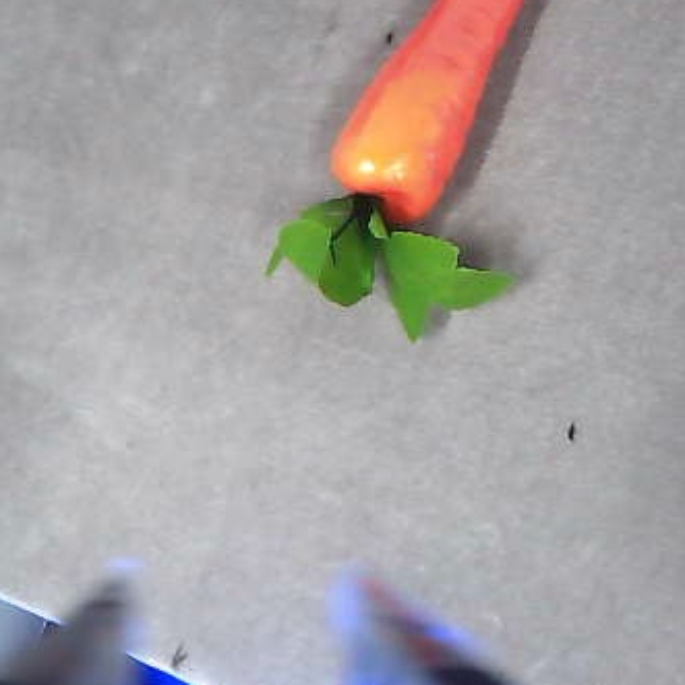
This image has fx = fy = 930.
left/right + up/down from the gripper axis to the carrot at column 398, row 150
Right by 5.3 centimetres and up by 4.2 centimetres

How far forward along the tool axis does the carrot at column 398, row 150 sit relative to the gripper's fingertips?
~20.6 centimetres

